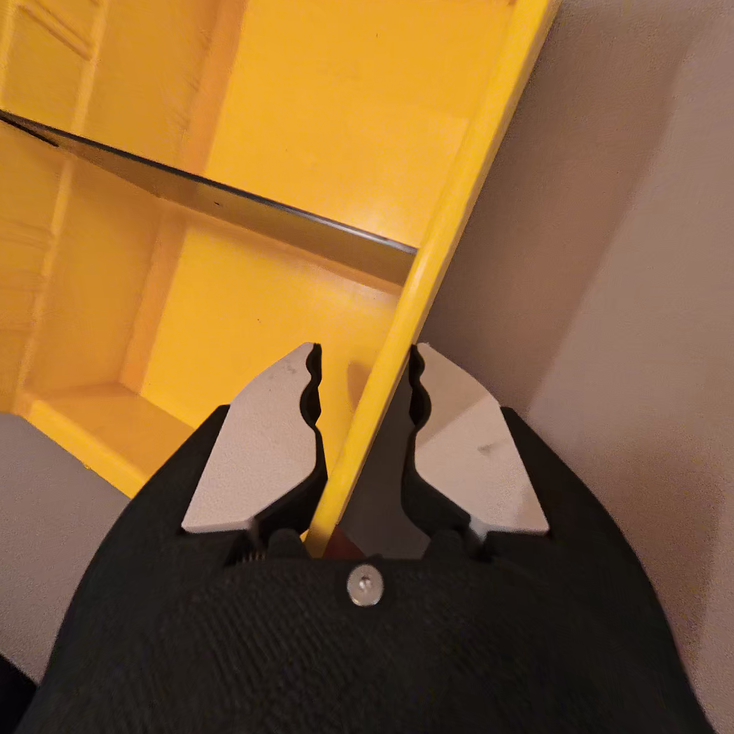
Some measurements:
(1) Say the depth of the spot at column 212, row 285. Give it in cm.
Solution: About 19.3 centimetres.
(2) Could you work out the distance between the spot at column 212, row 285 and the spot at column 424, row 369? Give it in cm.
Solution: About 15.2 centimetres.
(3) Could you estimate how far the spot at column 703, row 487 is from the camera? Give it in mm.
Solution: About 127 millimetres.
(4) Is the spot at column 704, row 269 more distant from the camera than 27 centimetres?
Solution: No.
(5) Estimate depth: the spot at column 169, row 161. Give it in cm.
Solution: About 19.1 centimetres.
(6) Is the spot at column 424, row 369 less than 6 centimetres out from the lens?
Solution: No.
